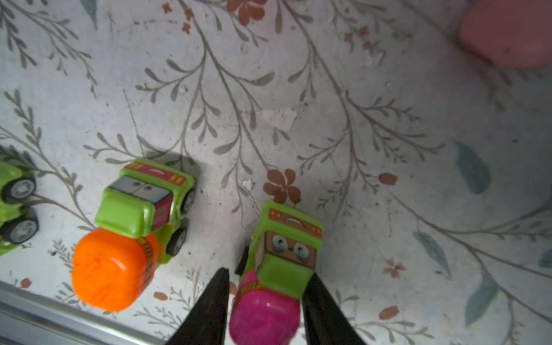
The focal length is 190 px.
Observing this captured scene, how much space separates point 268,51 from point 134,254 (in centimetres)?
9.0

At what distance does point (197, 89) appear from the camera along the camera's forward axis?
0.087 metres

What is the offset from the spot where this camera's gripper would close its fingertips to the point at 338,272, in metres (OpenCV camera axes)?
(0.039, 0.001, 0.007)

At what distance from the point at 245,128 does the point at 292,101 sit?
24mm

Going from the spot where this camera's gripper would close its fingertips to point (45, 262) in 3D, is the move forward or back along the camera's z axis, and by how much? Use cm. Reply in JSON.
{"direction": "forward", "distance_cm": 2.2}

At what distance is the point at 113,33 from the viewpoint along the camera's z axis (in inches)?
3.33

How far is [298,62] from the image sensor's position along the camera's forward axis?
8.1 cm

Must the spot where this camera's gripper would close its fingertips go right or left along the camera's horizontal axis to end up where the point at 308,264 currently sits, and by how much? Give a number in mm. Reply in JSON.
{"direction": "right", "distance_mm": 17}

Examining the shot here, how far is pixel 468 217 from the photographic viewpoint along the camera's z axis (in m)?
0.090

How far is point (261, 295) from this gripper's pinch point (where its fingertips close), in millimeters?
25

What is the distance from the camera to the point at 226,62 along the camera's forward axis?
0.083 metres

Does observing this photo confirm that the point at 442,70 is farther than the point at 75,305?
No

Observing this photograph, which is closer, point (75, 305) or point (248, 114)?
point (248, 114)

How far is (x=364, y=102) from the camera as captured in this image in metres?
0.082

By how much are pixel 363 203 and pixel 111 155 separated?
0.414ft

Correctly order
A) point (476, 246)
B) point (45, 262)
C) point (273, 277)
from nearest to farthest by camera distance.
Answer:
point (273, 277), point (476, 246), point (45, 262)

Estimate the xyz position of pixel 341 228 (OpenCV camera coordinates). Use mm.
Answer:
(37, 28, 96)

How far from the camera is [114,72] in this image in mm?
88

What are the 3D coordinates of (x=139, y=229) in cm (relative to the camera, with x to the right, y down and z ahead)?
(-4.6, 2.1, 7.1)

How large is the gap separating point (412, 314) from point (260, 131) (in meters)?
0.121

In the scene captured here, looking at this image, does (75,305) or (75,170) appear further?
(75,305)

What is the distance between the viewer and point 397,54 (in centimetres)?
7.8

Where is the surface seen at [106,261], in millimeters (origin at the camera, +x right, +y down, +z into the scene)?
(-56, 31, 68)

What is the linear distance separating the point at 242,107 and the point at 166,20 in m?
0.046

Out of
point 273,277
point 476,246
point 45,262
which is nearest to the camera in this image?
point 273,277

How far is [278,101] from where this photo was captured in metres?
0.085
